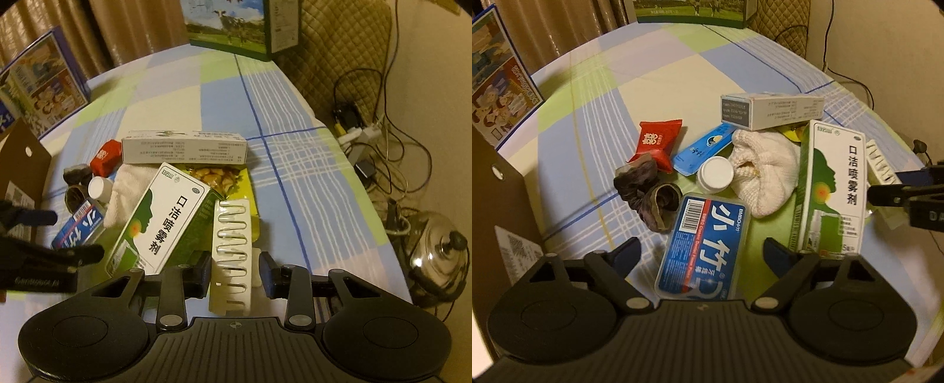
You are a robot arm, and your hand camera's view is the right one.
* **direct distance the blue floss-pick box at (x=704, y=236)–the green-white spray box at (x=834, y=188):** 10.6 cm
* **direct distance the red candy packet at (x=657, y=141)–the blue sachet at (x=704, y=148):** 4.8 cm
* **direct distance the grey-white carton at (x=772, y=110)–the white-capped bottle at (x=715, y=173):** 7.5 cm
